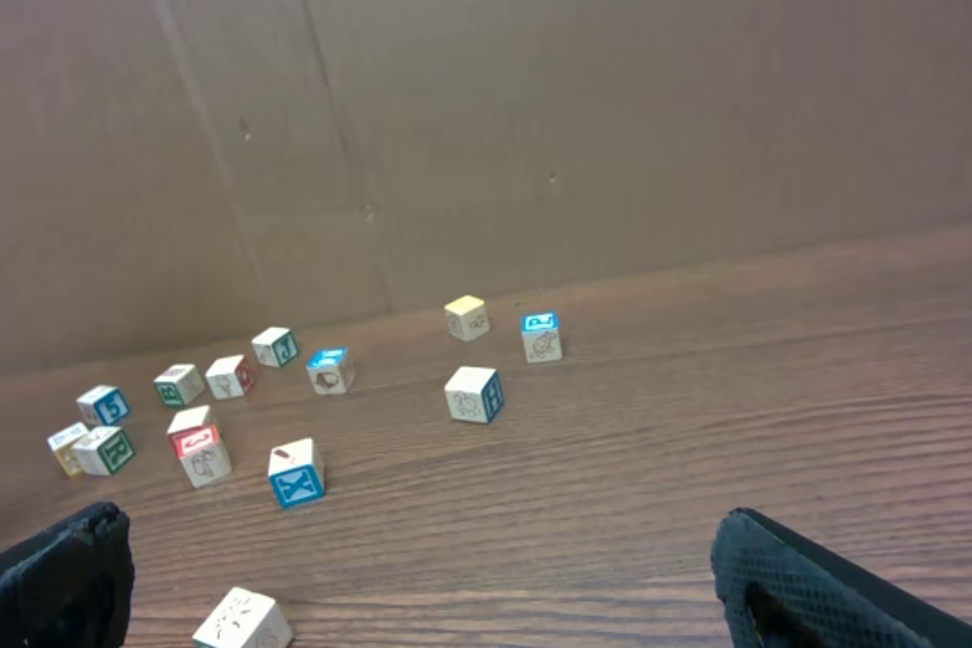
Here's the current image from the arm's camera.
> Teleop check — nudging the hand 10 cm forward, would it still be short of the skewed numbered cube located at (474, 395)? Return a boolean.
true
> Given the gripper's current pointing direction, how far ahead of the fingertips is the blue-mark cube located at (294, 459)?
24.9 cm
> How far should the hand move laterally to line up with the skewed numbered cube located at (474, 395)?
right 2.6 cm
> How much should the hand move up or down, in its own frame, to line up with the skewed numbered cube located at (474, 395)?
down 15.2 cm
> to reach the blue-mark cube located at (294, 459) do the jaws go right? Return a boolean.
false
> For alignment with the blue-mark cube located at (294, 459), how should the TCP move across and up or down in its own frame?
left 9.8 cm; down 17.8 cm
